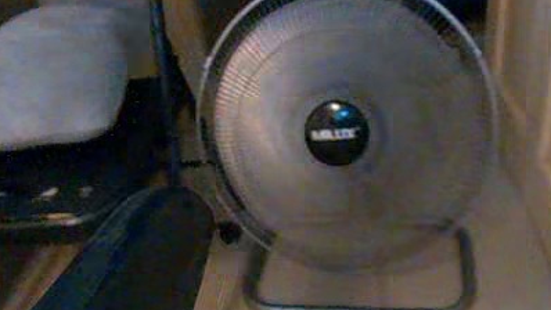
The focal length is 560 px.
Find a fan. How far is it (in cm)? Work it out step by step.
Pixel: (345, 114)
Endpoints: (200, 140), (493, 148)
Span in the image = √((493 - 200)² + (148 - 140)²) = 293 px
Actual span ≈ 42.8 cm
Distance = focal length × actual span / span in the image = 560 × 42.8 / 293 = 81.8 cm
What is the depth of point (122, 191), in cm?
71.3
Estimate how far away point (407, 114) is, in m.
0.770
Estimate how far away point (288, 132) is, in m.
0.793
